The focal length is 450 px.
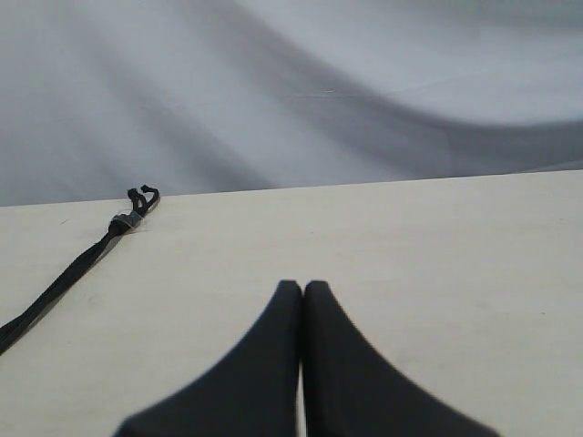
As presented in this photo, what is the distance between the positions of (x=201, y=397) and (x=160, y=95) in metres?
0.994

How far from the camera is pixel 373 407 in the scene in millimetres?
62

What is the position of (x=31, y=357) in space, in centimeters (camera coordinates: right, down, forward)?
(-23.9, 14.5, 41.9)

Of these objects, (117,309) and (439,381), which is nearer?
(439,381)

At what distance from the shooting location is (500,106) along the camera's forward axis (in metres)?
0.878

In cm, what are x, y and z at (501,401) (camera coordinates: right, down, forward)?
(15.1, 14.4, 32.5)

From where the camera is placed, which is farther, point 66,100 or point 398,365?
point 66,100

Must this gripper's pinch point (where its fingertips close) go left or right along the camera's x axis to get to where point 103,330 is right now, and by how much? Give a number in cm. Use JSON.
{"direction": "left", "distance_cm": 18.4}

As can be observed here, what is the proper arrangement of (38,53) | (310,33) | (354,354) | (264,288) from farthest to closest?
(38,53), (310,33), (264,288), (354,354)

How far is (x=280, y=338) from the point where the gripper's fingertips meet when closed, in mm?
35

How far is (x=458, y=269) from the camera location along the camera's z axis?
47.2cm

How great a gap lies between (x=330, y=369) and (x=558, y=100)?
3.115ft

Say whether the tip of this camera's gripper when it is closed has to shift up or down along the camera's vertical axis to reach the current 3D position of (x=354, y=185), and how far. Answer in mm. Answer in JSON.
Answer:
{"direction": "up", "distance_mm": 57}

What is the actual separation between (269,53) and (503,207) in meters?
0.554

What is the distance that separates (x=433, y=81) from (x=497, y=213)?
1.299 feet

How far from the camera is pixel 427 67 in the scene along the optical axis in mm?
868

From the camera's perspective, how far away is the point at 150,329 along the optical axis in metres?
0.438

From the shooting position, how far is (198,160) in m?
1.042

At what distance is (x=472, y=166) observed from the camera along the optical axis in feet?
3.106

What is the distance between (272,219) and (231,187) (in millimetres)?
455

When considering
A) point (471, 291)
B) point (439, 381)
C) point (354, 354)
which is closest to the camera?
point (354, 354)

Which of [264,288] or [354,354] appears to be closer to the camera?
[354,354]

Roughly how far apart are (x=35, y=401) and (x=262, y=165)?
708 mm

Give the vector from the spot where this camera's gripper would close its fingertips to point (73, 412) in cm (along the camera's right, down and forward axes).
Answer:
(-17.2, 13.3, 23.6)

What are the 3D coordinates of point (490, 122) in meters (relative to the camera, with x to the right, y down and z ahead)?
(0.395, -0.154, 0.894)

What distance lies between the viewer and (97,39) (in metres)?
0.946

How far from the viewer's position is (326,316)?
9.6 centimetres
